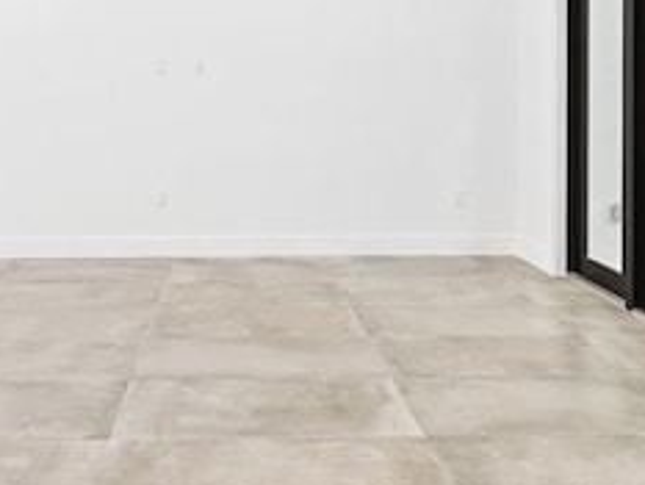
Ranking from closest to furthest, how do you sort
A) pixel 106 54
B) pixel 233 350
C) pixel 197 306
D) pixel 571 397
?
1. pixel 571 397
2. pixel 233 350
3. pixel 197 306
4. pixel 106 54

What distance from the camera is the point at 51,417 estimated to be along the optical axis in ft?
13.1

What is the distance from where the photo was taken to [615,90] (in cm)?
637

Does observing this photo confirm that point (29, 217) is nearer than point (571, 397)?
No

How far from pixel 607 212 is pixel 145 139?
149 inches

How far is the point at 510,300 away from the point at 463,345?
1261 millimetres

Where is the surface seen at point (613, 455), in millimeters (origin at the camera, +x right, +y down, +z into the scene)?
(1056, 758, 3608)

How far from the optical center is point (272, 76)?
795 centimetres

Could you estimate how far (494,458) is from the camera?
358 cm

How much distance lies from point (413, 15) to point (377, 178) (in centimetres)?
143

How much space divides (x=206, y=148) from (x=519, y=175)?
267 centimetres

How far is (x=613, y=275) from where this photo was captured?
6505 mm

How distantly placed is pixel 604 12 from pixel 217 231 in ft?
11.9

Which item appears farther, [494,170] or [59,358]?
[494,170]

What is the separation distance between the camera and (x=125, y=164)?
802 centimetres

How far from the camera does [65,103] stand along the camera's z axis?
7.93 m

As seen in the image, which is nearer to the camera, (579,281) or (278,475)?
(278,475)

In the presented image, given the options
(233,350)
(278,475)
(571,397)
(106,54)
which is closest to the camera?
(278,475)

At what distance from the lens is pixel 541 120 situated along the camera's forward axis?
742 cm

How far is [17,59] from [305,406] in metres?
5.00

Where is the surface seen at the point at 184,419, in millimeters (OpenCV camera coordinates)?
(-564, 703, 3972)

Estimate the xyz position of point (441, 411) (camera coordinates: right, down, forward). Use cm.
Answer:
(50, 69, 411)

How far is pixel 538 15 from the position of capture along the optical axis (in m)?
7.37
